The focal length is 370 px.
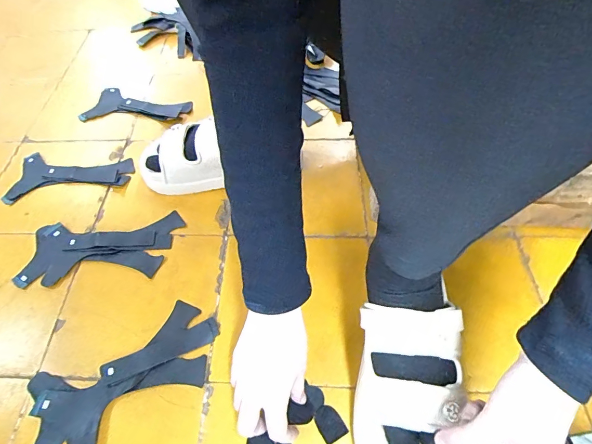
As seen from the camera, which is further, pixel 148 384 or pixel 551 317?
pixel 148 384

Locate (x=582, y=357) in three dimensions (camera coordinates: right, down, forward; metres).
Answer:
(0.189, 0.090, 0.257)

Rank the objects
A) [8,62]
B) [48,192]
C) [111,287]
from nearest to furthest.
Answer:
[111,287], [48,192], [8,62]

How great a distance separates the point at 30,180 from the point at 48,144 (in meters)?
0.089

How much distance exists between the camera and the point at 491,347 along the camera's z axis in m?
0.452

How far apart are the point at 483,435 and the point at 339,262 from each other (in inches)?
10.36

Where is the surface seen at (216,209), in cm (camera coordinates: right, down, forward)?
(-12.1, -1.9, 54.9)

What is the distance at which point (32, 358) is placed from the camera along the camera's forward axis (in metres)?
0.421

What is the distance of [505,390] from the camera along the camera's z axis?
27.8cm

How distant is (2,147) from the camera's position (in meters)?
0.630

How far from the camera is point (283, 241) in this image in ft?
1.055

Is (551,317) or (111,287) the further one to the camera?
(111,287)

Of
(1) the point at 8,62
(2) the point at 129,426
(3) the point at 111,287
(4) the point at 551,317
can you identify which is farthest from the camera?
(1) the point at 8,62

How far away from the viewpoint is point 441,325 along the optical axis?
371 millimetres

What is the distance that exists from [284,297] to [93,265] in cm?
31.1

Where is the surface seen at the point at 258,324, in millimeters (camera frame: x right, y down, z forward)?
(-38, 102, 368)

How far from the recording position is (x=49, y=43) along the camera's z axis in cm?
92.5

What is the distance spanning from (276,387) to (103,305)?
257 millimetres

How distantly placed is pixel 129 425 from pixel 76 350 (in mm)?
115

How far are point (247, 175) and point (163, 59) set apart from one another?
2.048 ft

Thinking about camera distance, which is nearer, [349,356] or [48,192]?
[349,356]

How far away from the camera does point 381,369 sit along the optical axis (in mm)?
362

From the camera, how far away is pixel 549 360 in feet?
0.858
